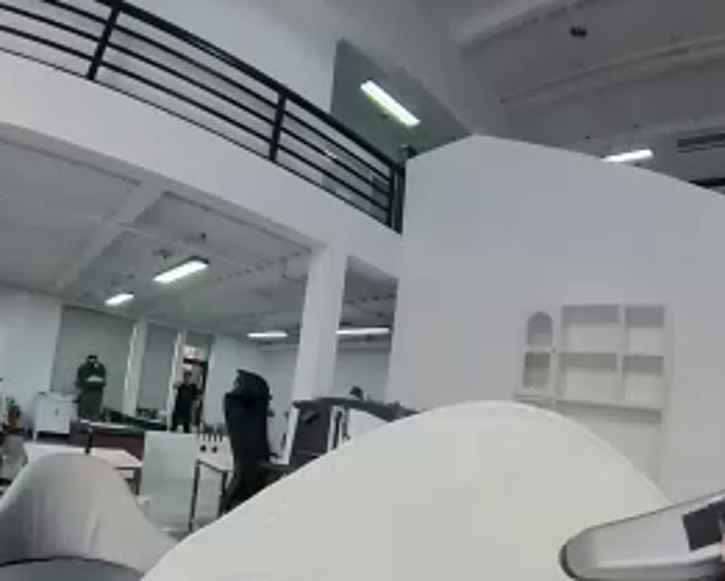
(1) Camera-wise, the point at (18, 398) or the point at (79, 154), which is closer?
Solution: point at (79, 154)
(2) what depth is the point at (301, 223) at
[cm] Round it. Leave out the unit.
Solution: 338
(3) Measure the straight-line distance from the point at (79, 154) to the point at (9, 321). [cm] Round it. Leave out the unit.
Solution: 420
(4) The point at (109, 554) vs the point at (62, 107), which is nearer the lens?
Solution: point at (109, 554)
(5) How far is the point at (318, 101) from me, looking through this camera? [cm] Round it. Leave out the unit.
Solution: 412
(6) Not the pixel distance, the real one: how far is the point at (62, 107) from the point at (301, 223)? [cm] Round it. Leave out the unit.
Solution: 190
